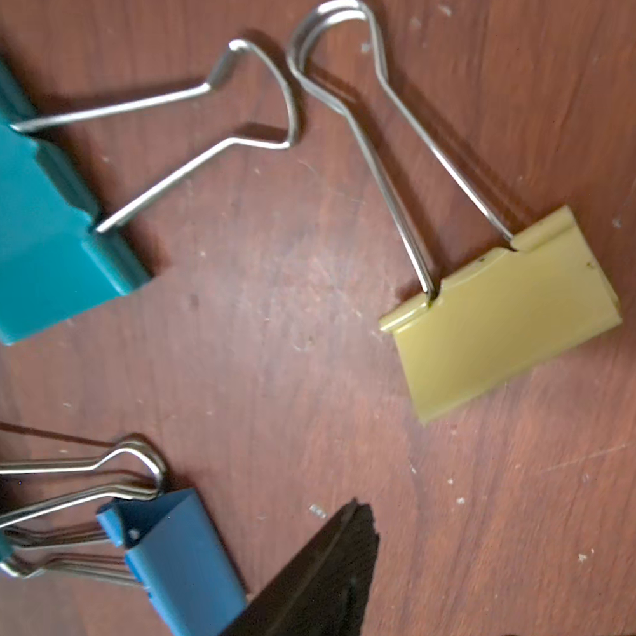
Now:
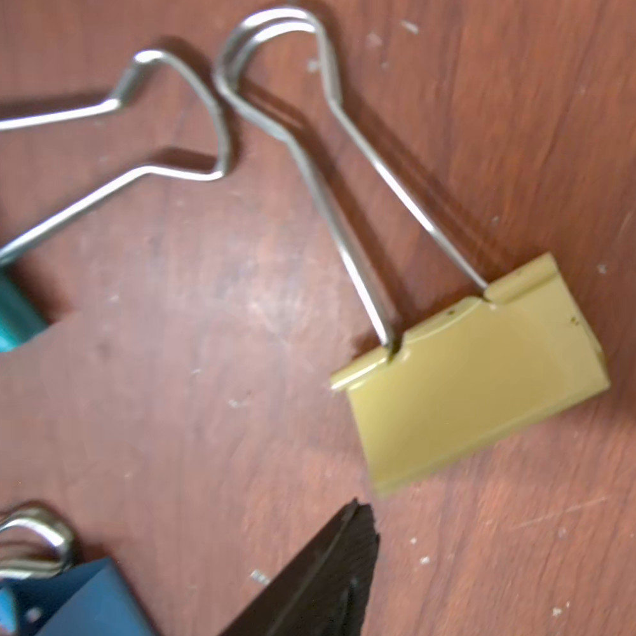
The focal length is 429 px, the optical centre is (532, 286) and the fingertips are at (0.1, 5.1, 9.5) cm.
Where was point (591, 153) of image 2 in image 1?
[604, 116]
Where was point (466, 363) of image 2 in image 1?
[495, 306]
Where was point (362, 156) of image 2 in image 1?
[407, 125]
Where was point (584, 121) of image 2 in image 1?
[597, 87]
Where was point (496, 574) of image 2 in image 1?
[525, 517]
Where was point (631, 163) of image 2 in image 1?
out of view
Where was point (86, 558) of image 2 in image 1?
[175, 486]
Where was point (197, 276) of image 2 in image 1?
[270, 234]
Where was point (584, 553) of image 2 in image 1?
[606, 499]
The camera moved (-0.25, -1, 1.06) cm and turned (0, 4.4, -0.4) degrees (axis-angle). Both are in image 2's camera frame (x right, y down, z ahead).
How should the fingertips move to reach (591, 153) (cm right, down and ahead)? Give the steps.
Match in image 1: (604, 116)
Lens distortion: small, but non-square pixels can throw off triangulation
Depth by eye: about 8.0 cm
Right of the camera: about 1.1 cm
Down from the camera: about -2.3 cm
Offset = (right, down, depth) - fingertips = (1.1, -2.3, 8.0) - (0.1, 5.1, 9.5) = (1.0, -7.4, -1.5) cm
If I closed now, would that point be between the fingertips? no
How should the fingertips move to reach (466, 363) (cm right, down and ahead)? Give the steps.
Match in image 1: (495, 306)
Lens distortion: small
With the camera's turn undone = (495, 306) rotated by (0, -4.4, 0.4) degrees = (461, 306)
Shift in y = 306 - 363 = -57 px
Pixels from centre = 306 - 286 = 20 px
Depth = (focal length * move down - pixels from centre * move ahead) / shift = (429 * (-1) - 20 * 1.06) / (-57) = (-429 - 21.2) / (-57) = -450.2 / (-57) = 7.9 cm
Right of the camera = (x - centre x) * depth / focal length = (466 - 532) * 7.9 / 429 = -1.2 cm
Down from the camera = (y - centre y) * depth / focal length = (363 - 286) * 7.9 / 429 = 1.4 cm
Offset = (right, down, depth) - fingertips = (-1.2, 1.4, 7.9) - (0.1, 5.1, 9.5) = (-1.3, -3.7, -1.6) cm
If I closed now, would that point be between the fingertips? no
